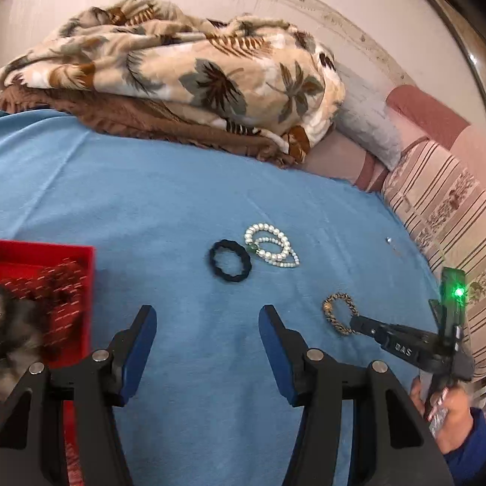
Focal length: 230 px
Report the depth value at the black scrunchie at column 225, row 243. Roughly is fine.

28 centimetres

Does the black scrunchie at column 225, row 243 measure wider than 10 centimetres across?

nope

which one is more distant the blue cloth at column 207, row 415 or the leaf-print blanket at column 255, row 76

the leaf-print blanket

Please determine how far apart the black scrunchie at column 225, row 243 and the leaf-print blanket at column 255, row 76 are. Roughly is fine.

35 centimetres

